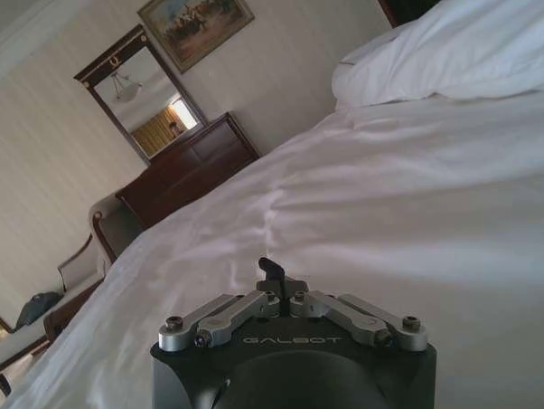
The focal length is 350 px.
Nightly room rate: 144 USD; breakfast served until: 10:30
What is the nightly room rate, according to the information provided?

144 USD

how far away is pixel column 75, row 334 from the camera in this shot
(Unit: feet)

2.5

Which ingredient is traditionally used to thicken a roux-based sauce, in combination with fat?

Flour

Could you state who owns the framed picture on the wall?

The photo does not indicate its owner.

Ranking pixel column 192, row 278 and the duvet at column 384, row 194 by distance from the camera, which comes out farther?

pixel column 192, row 278

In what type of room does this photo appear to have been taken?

A bedroom, possibly in a hotel.

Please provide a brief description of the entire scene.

The photo shows a tilted view of a bedroom, with a bed covered in white bedding filling much of the frame and a dark gripper at the bottom edge. In the background, a mirror and a framed picture hang on a pale wall above dark wooden furniture. Upholstered seating is visible at the left.

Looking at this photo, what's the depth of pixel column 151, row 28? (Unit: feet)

9.8

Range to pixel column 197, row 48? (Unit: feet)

10.0

